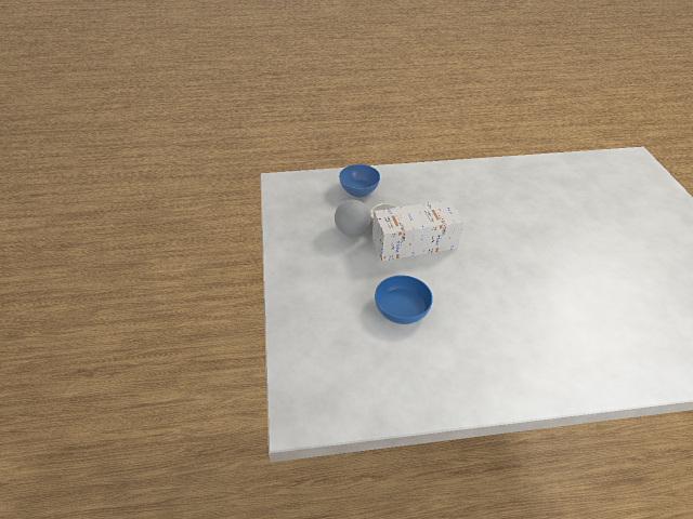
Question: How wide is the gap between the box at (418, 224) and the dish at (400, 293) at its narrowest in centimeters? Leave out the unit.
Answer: 6.3

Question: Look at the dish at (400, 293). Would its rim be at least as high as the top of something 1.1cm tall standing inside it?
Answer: yes

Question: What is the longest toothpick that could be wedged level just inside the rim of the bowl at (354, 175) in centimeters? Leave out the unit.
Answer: 8.0

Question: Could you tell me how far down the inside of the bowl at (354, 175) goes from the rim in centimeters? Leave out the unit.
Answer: 2.9

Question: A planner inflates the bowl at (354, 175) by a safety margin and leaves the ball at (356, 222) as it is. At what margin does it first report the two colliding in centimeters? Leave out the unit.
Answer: 5.5

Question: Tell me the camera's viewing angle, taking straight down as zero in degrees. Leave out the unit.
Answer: 45

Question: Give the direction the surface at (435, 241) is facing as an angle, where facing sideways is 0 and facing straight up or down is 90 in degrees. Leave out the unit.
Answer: 0

